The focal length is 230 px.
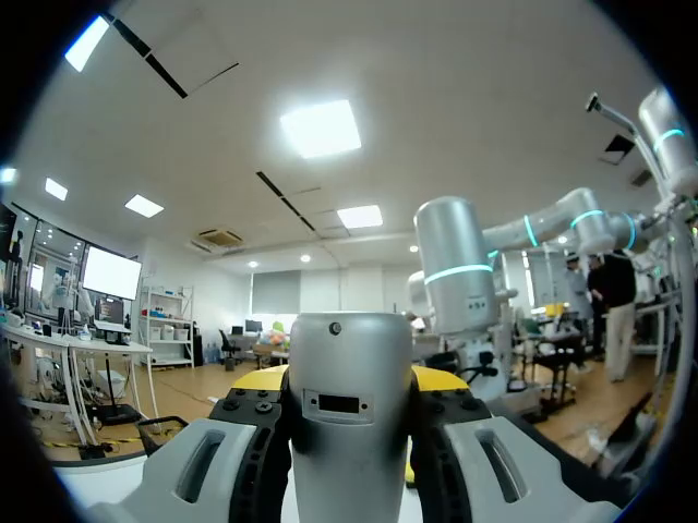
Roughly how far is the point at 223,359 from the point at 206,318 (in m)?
1.10

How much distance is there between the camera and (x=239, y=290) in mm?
5809

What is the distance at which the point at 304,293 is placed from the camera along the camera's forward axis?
5.54 metres

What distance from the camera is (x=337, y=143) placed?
1.89 metres

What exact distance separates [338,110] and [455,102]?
991mm

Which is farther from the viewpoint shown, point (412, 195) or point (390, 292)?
point (390, 292)

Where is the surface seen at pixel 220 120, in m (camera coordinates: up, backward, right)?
(1.305, -1.451, -1.166)

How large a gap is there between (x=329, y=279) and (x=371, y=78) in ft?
15.13

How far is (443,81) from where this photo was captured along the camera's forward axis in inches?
48.80

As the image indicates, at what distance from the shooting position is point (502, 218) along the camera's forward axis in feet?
11.24

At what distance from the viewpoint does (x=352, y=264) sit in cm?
552.8

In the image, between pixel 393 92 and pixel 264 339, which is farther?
pixel 264 339

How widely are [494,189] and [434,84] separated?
1.91 meters

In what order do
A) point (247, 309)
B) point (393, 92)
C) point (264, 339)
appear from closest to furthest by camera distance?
point (393, 92) → point (264, 339) → point (247, 309)

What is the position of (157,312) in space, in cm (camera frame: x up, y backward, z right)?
(-77.7, -302.7, -359.3)

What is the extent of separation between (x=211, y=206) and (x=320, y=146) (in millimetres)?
1941

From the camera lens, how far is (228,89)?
1.18m

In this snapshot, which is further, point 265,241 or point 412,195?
point 265,241

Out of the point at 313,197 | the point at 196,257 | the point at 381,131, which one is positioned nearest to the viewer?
the point at 381,131

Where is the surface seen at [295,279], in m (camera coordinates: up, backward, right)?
(-0.246, -5.655, -1.487)

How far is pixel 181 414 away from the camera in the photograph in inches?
58.63

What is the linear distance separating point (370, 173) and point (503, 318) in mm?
2112

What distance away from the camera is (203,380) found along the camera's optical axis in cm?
285.7
